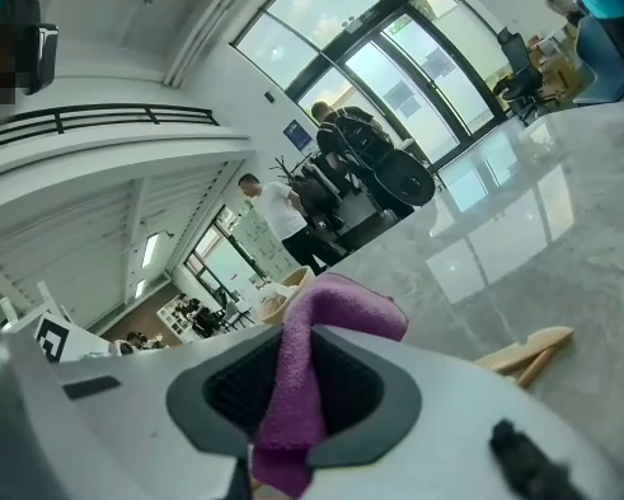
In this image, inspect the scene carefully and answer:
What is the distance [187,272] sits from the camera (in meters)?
4.739

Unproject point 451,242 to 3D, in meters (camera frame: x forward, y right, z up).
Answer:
(0.323, 0.264, 0.010)

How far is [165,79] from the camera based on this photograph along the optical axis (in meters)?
2.278

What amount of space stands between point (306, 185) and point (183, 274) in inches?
178.99

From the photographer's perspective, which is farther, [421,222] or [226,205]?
[226,205]

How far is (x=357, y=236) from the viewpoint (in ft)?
9.877

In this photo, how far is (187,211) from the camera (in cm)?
359.9

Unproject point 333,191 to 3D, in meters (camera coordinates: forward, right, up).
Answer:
(2.649, 0.315, 0.829)

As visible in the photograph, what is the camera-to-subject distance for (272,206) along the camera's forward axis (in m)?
1.892

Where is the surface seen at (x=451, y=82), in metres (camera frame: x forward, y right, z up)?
(1.944, 2.208, 2.477)

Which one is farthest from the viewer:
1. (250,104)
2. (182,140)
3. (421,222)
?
(250,104)

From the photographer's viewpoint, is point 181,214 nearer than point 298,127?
No

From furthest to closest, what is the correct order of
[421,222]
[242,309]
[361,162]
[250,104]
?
[242,309], [250,104], [361,162], [421,222]

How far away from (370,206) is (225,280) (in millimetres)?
4092

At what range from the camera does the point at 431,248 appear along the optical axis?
358 millimetres

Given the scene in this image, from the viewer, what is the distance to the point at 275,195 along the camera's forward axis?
6.133ft

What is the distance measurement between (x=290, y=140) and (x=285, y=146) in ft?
0.456

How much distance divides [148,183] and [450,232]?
2.707 m

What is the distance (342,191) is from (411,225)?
241.5 cm

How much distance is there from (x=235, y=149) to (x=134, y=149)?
1.592 metres

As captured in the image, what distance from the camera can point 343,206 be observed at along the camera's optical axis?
9.906ft

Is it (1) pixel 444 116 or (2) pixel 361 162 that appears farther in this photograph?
(1) pixel 444 116

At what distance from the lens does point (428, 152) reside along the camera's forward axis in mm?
2600
